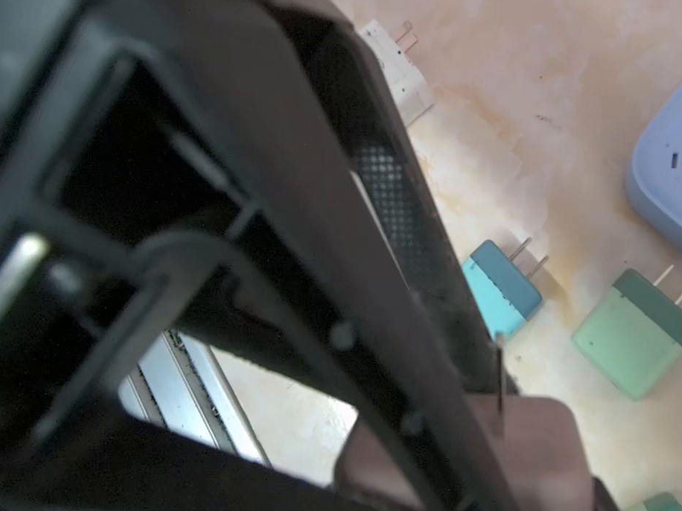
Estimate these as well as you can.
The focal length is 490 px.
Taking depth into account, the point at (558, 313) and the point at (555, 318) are 0.003 metres apart.
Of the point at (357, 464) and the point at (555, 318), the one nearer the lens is the point at (357, 464).
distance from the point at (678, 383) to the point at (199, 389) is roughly 0.265 metres
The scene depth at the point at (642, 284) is 0.204 metres.
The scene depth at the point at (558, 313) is 0.241 metres.
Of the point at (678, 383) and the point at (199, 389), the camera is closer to the point at (678, 383).
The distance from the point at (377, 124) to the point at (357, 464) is 0.054 metres.
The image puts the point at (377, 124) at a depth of 0.090 metres.
